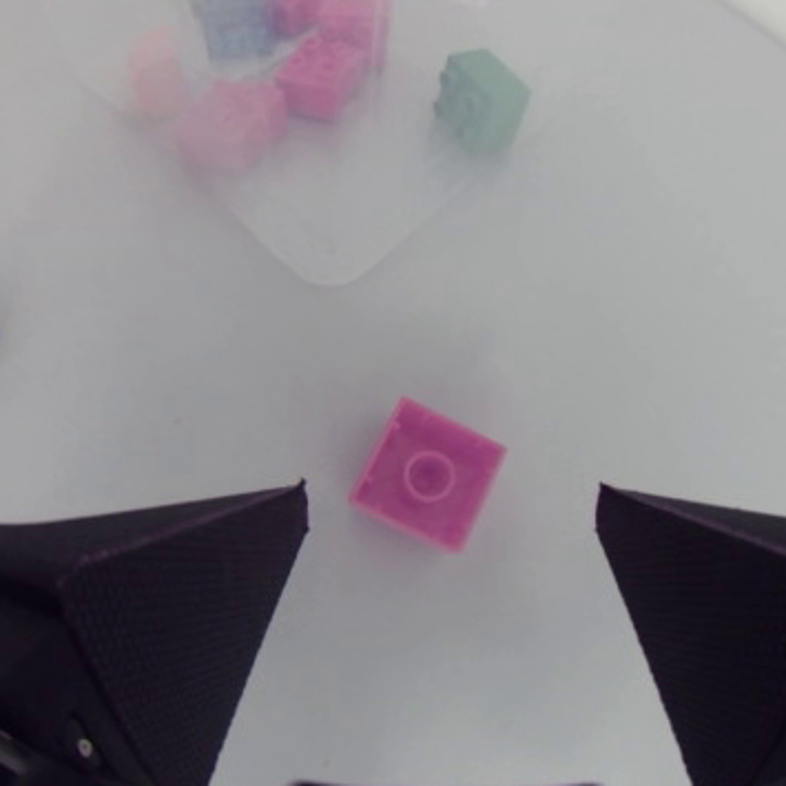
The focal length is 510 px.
**How much is the width of the pink brick @ (x=430, y=468)?
A. 2.0 inches B. 1.2 inches**
B

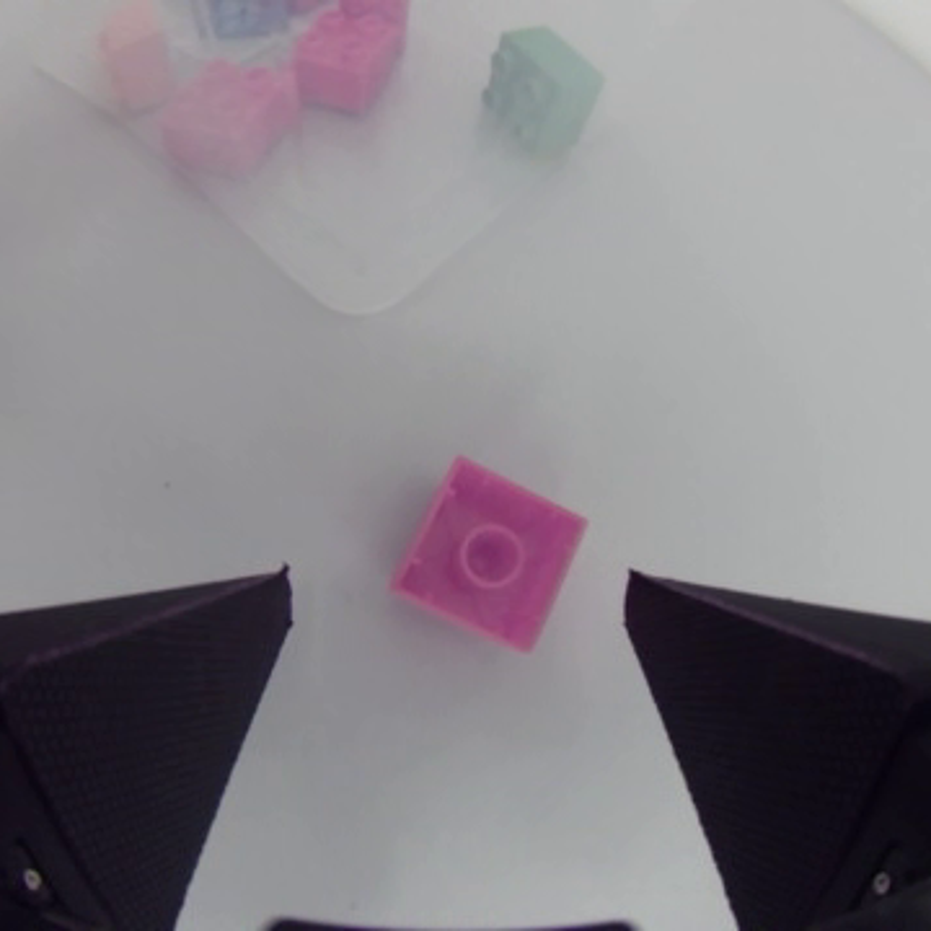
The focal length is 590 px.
**How much is the width of the small magenta plastic duplo brick @ (x=492, y=552)?
A. 1.2 inches B. 2.0 inches**
A

